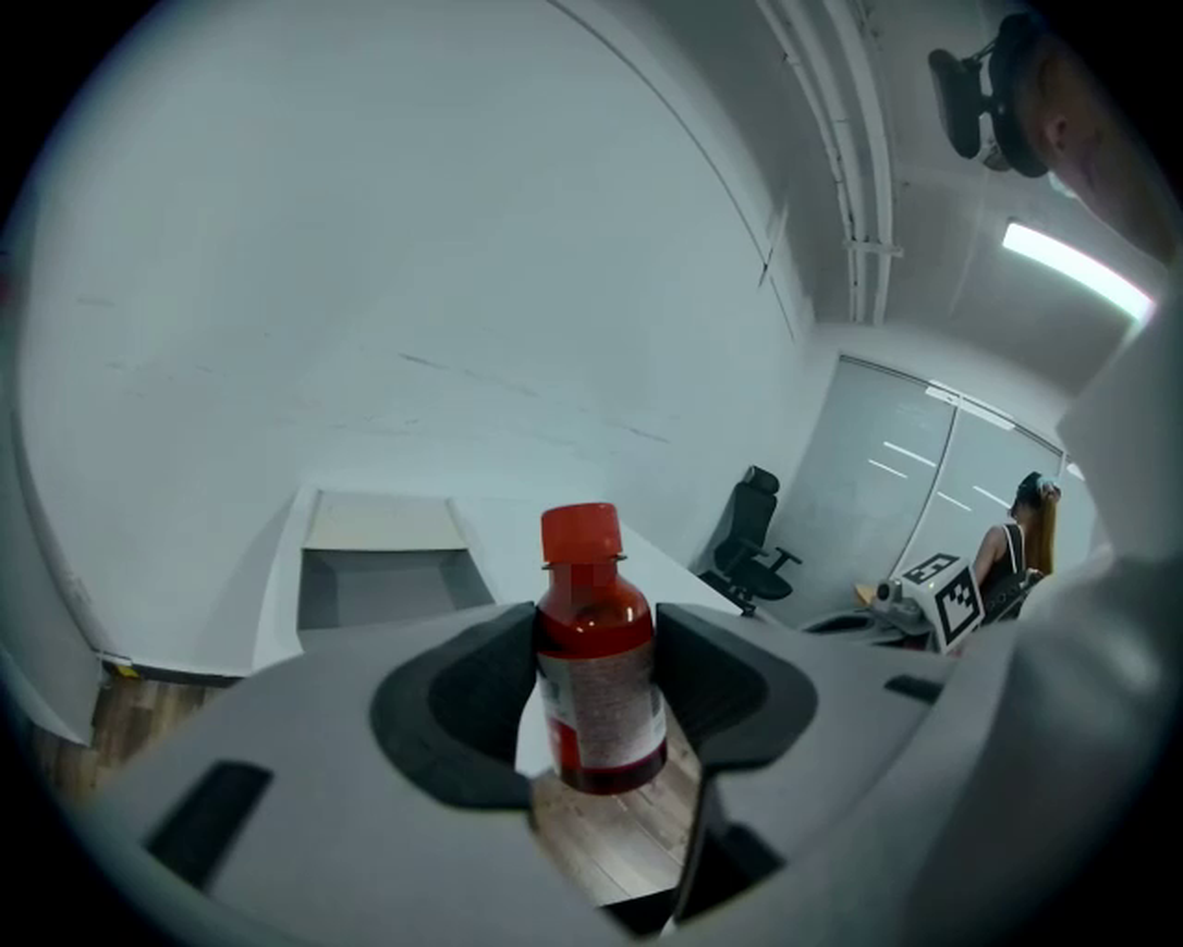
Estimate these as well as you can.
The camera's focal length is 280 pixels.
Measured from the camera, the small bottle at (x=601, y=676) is 0.07 m away.
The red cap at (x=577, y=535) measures 0.03 m across.
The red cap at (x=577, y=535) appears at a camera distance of 0.09 m.
